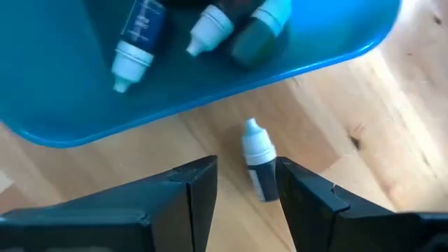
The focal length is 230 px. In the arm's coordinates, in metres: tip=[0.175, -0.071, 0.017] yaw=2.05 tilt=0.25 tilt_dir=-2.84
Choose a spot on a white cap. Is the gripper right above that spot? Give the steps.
White cap: pixel (259, 145)
Going straight down, the gripper lands at: (244, 153)
Offset right in the image ≈ 0.009 m
Offset up in the image ≈ 0.006 m
Image right, in the arm's axes = (cos(yaw), sin(yaw)) = (cos(2.05), sin(2.05)) = (-0.461, 0.887)
Image up, in the arm's axes = (-sin(yaw), cos(yaw)) = (-0.887, -0.461)
Move = offset right × image right + offset up × image up = 0.009 × (-0.461, 0.887) + 0.006 × (-0.887, -0.461) = (-0.009, 0.005) m
New position = tip + move = (0.175, -0.071) + (-0.009, 0.005) = (0.166, -0.066) m
Distance to move = √((-0.009)² + 0.005²) = 0.010 m
Lined up (within 0.02 m)? 0.010 < 0.02, so yes
